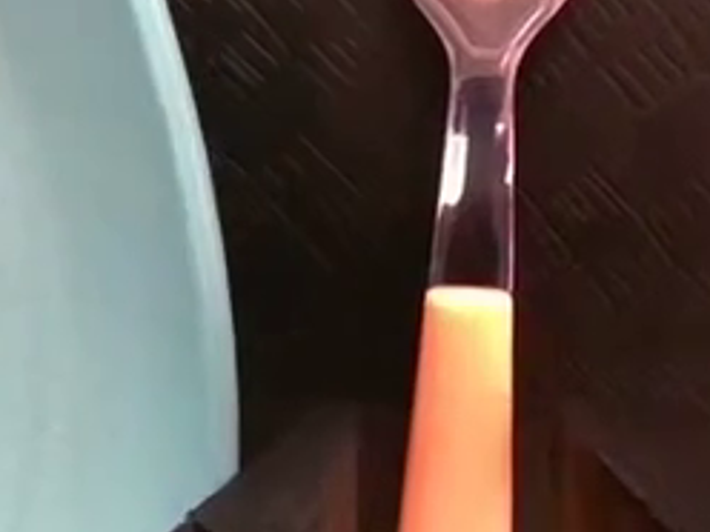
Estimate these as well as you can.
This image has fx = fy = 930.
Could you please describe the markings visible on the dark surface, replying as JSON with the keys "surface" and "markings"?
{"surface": "dark", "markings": "short, faint diagonal streaks"}
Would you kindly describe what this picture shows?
The picture shows a utensil with an orange handle and a clear neck on a dark surface, next to part of a smooth, pale blue item with a curved edge.
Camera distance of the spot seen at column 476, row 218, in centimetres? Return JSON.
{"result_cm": 11.1}
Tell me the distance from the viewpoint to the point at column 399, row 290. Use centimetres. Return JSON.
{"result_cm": 11.8}
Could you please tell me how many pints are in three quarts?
There are six pints in three quarts.
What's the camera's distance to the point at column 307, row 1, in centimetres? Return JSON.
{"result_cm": 11.0}
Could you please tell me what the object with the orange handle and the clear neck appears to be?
A utensil, perhaps a spoon or fork
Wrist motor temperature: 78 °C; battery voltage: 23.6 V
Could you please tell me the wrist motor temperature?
The wrist motor temperature is 78 °C.
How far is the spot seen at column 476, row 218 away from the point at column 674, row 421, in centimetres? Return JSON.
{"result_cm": 3.8}
